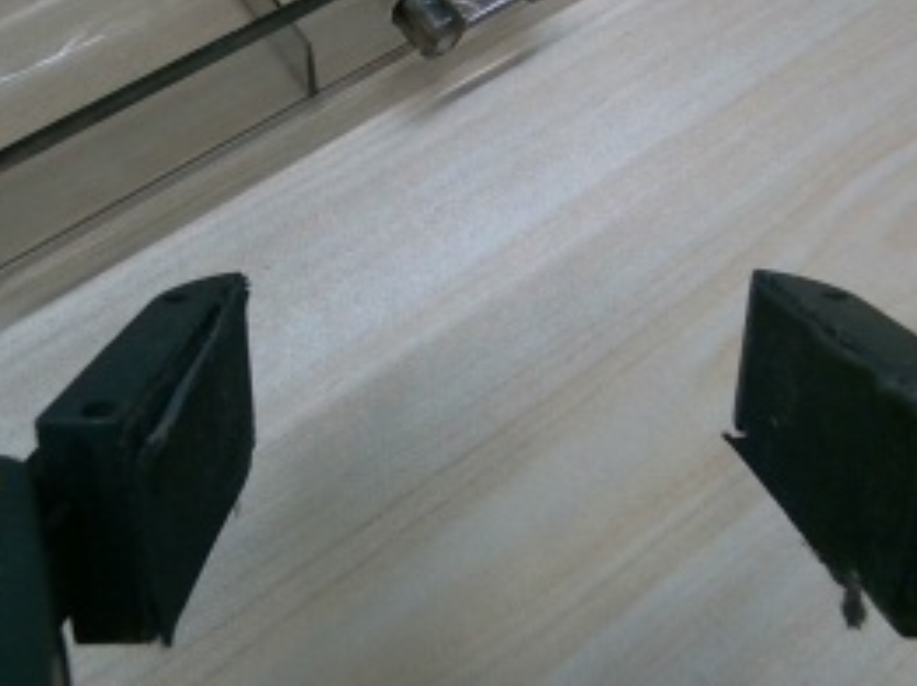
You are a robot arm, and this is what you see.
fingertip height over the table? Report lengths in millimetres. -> 28 millimeters
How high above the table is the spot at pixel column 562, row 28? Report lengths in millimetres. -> 0 millimeters
